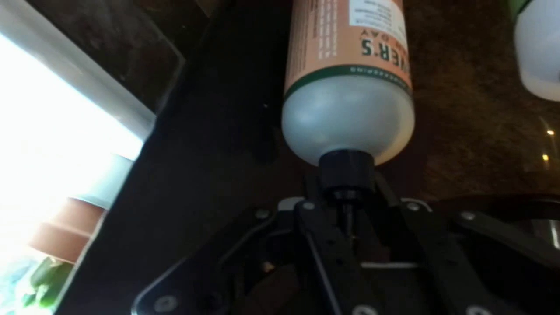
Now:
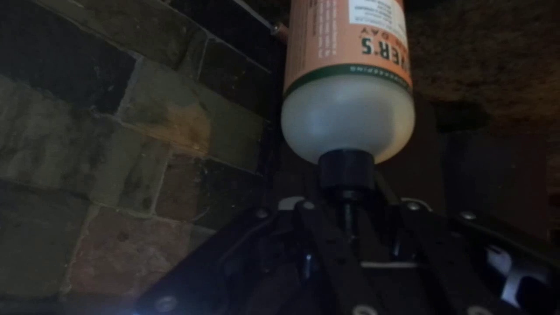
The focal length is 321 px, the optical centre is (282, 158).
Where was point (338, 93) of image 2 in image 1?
moved
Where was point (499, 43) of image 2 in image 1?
[432, 20]
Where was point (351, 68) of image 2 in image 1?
moved
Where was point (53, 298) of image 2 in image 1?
out of view
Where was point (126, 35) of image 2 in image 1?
out of view
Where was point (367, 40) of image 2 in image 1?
moved
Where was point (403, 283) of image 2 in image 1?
on the gripper
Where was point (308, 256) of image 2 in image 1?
on the gripper
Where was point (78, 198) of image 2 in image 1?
out of view
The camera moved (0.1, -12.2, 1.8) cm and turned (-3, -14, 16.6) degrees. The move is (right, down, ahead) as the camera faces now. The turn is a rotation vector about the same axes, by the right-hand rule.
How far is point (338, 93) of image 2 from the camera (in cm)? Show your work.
In image 1: it moved, so can't triangulate
Depth by eye ~ 13.9 cm
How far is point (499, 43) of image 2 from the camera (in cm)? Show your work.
In image 1: (432, 20)
Lens distortion: small
With the camera's turn undone = (432, 20) rotated by (3, 14, -16.6) degrees = (487, -79)
Shift in y = -79 - 43 = -122 px
Pixels from centre = -79 - 158 = -237 px
Depth = (focal length * move down - pixels from centre * move ahead) / shift = (321 * (-12.2) - (-237) * 1.8) / (-122) = (-3916.2 - (-426.6)) / (-122) = -3489.6 / (-122) = 28.6 cm
